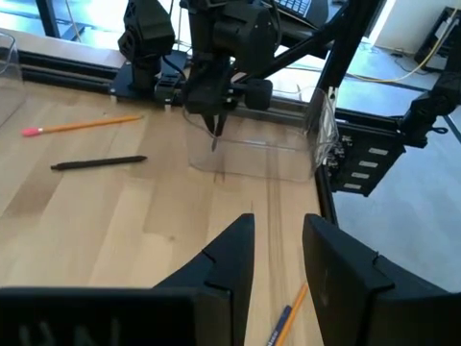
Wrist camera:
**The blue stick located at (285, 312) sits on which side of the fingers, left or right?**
right

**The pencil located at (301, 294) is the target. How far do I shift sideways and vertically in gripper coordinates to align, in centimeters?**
right: 6 / down: 25

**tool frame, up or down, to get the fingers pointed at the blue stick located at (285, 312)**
down

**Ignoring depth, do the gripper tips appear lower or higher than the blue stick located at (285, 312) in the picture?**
higher

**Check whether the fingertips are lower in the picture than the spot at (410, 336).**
no

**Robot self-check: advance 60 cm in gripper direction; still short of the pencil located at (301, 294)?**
no

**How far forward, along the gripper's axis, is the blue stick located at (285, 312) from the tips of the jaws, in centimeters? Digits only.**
23

